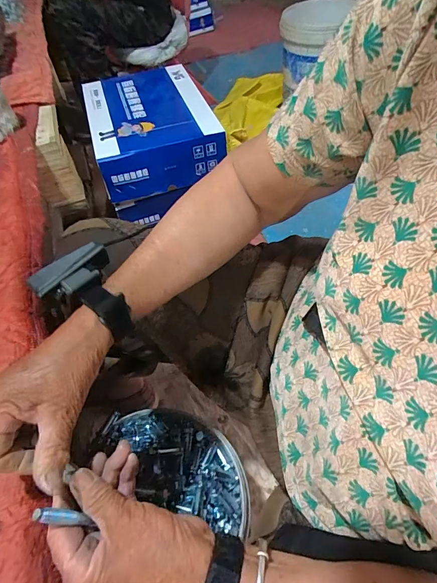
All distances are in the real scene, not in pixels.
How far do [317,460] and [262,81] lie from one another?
67.02 inches

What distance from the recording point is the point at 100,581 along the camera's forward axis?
237mm

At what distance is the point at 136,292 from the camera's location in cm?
32.4

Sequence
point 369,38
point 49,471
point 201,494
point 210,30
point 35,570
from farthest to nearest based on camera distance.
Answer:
point 210,30 > point 201,494 > point 35,570 > point 49,471 > point 369,38

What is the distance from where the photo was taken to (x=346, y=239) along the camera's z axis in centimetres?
27.3

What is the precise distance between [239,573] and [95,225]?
0.371 meters

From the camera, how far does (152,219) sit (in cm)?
89.5

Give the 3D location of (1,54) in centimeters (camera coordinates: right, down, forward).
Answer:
(-49.1, -53.8, 77.5)

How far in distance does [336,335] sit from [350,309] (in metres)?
0.035

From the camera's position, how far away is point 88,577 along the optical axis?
0.238 m

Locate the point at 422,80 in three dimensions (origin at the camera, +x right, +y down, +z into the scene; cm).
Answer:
(11.8, -12.2, 19.5)

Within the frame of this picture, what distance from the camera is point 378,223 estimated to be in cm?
24.9

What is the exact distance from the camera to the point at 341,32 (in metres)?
0.237

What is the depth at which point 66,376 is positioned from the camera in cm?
27.3

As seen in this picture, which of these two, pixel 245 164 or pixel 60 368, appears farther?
pixel 245 164

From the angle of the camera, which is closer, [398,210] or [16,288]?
[398,210]

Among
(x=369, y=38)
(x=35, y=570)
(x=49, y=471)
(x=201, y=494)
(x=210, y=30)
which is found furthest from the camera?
(x=210, y=30)

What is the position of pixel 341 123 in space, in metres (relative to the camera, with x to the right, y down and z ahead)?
(0.091, -0.124, 0.252)

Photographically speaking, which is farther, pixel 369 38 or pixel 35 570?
pixel 35 570

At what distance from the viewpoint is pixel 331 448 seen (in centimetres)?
29.0

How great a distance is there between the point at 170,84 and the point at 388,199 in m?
0.890

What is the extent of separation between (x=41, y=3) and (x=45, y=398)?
1456 millimetres

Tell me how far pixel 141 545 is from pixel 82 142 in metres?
1.633
